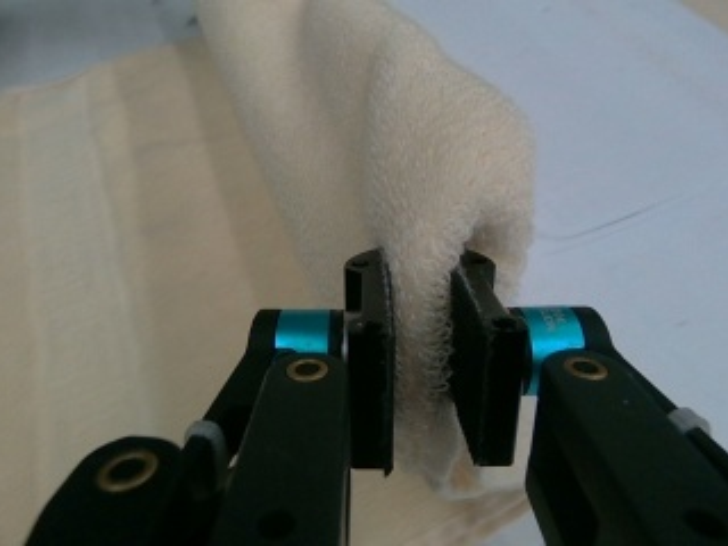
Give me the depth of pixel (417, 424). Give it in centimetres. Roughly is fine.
11
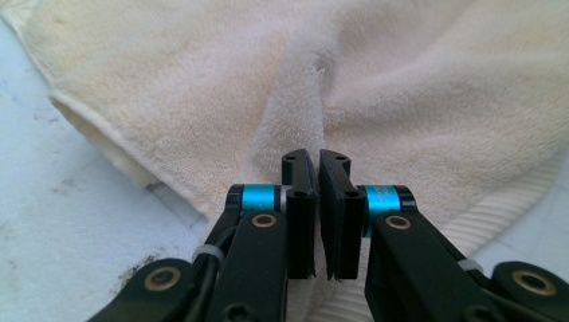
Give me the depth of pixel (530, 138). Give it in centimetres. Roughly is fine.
13
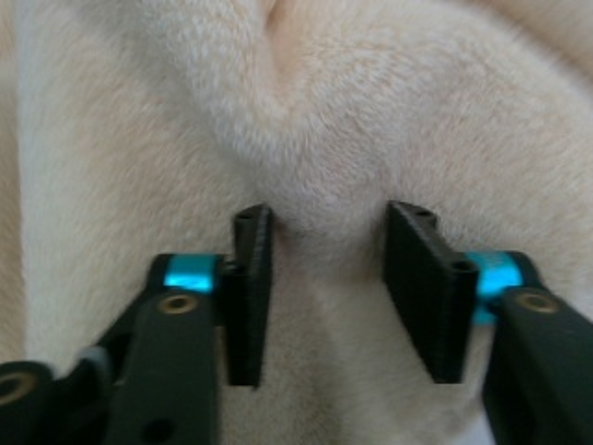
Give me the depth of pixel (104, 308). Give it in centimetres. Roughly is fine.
10
